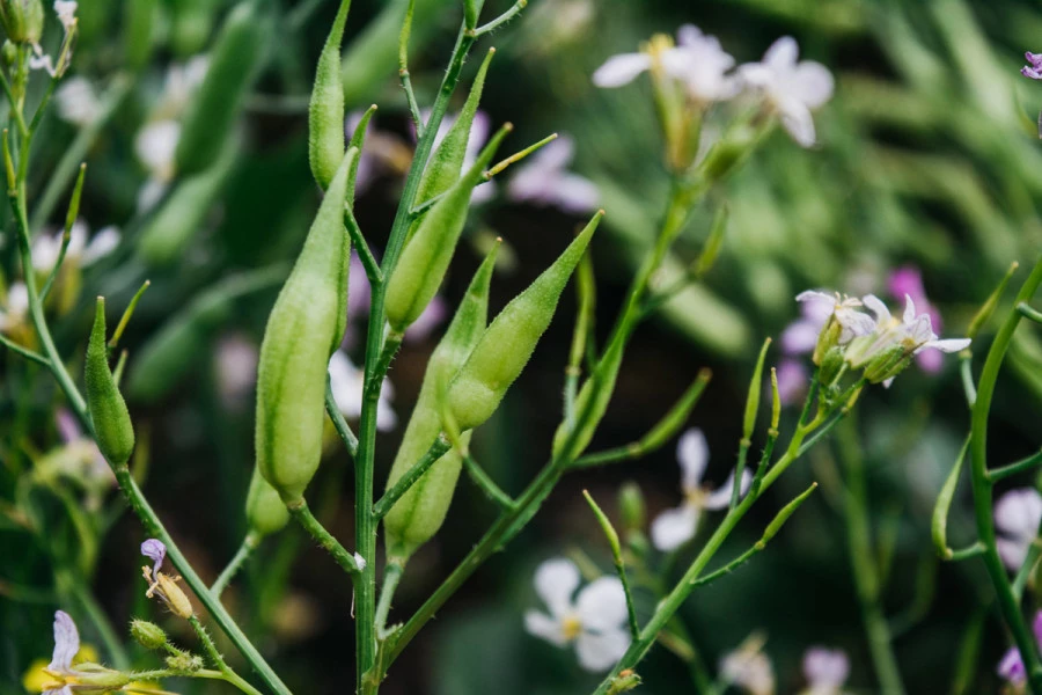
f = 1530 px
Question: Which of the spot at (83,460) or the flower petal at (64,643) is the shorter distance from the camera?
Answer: the flower petal at (64,643)

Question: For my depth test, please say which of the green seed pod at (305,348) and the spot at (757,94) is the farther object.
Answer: the spot at (757,94)

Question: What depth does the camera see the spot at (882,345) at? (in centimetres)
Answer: 25.2 centimetres

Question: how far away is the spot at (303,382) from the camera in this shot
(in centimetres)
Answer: 22.4 centimetres

